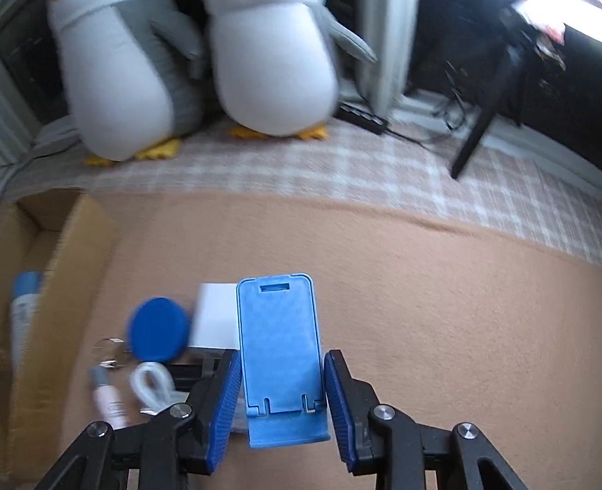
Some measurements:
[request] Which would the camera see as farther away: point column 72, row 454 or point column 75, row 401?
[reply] From the camera's viewpoint, the farther of point column 72, row 454 and point column 75, row 401 is point column 75, row 401.
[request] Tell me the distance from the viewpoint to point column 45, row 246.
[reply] Measured from the camera, point column 45, row 246 is 23 cm away.
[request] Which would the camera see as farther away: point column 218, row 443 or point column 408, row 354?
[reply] Ranking point column 218, row 443 and point column 408, row 354 by depth, the farther comes out as point column 408, row 354.
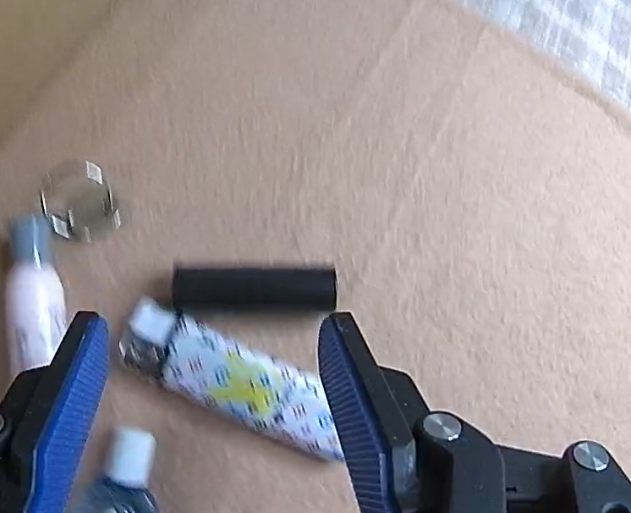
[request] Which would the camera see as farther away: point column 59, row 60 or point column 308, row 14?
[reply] From the camera's viewpoint, the farther of point column 59, row 60 and point column 308, row 14 is point column 308, row 14.
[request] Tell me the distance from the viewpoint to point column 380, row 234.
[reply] Measured from the camera, point column 380, row 234 is 18 cm away.
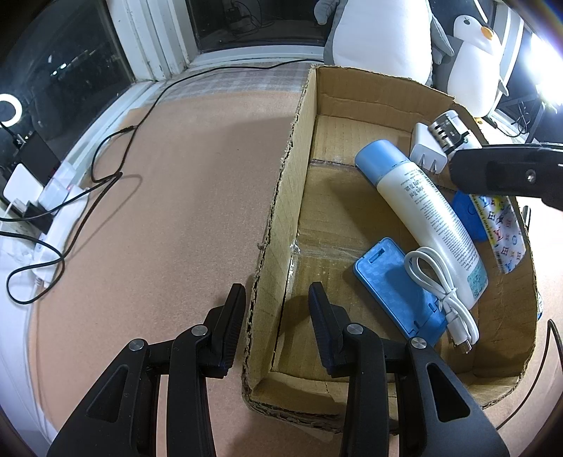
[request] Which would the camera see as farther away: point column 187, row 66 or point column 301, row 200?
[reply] From the camera's viewpoint, the farther of point column 187, row 66 and point column 301, row 200 is point column 187, row 66.
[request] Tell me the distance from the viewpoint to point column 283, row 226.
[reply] Measured from the camera, point column 283, row 226 is 11 cm away.
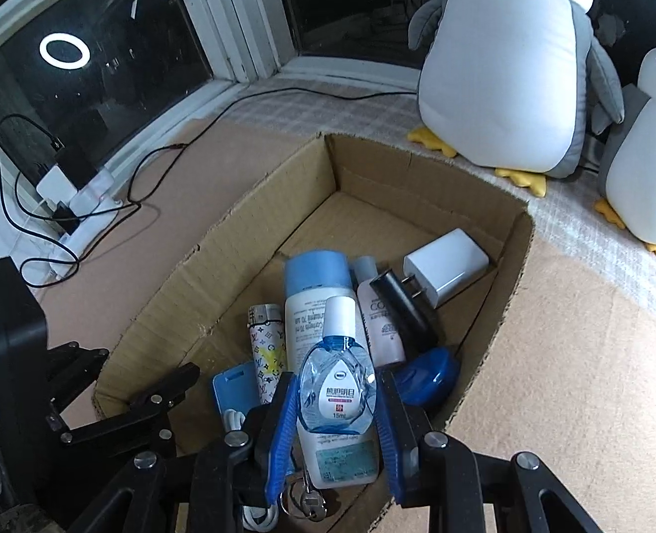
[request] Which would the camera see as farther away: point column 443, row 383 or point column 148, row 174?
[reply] From the camera's viewpoint, the farther of point column 443, row 383 and point column 148, row 174 is point column 148, row 174.
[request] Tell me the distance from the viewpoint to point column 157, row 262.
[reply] Measured from the camera, point column 157, row 262 is 27 cm away.
